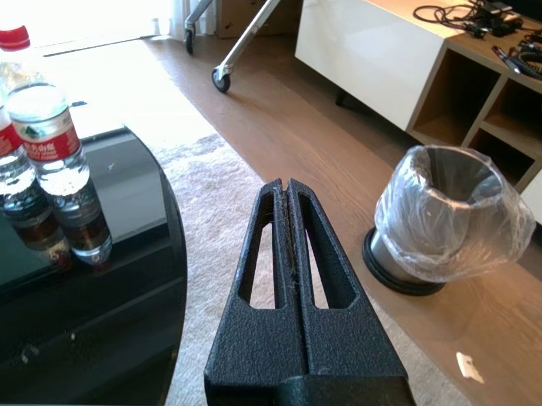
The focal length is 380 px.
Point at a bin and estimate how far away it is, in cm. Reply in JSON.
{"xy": [447, 221], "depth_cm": 74.7}
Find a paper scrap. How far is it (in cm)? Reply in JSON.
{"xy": [468, 367], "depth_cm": 83.4}
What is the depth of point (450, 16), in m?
1.107
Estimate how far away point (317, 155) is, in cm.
132.4
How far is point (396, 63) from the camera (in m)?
1.179
